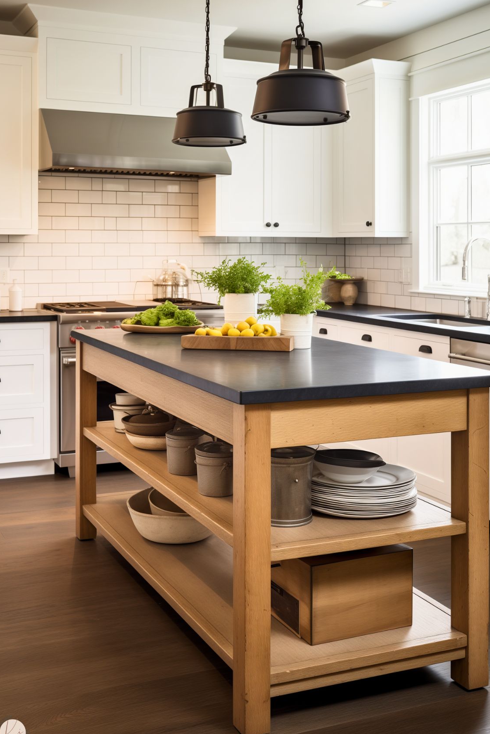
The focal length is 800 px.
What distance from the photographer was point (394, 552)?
2.54m

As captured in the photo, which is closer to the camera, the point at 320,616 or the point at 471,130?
the point at 320,616

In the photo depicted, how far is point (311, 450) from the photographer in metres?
2.54

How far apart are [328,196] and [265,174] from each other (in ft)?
1.75

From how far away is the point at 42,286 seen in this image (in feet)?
18.0

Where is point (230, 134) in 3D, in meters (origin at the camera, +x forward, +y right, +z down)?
(3.26, -0.06, -0.95)

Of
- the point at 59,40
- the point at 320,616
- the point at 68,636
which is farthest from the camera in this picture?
the point at 59,40

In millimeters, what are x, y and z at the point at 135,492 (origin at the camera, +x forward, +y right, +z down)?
(3988, -549, 630)

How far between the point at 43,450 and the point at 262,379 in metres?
3.02

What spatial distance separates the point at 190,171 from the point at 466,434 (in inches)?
132

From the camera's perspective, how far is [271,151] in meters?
5.69

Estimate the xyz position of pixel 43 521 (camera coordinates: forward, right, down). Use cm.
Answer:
(416, -105, 81)

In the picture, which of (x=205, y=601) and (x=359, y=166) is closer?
(x=205, y=601)

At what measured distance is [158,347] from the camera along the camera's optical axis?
3161 millimetres

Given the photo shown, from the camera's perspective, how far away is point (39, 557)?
3.64m

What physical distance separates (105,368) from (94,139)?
2042 mm

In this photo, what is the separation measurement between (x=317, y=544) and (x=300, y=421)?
1.16ft

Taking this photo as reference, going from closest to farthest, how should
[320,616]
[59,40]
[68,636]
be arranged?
1. [320,616]
2. [68,636]
3. [59,40]

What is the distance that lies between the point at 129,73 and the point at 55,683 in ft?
12.7

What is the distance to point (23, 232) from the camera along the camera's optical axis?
5065 millimetres

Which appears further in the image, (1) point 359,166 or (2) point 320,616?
(1) point 359,166

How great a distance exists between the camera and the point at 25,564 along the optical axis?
139 inches

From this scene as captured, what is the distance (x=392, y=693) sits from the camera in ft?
8.08
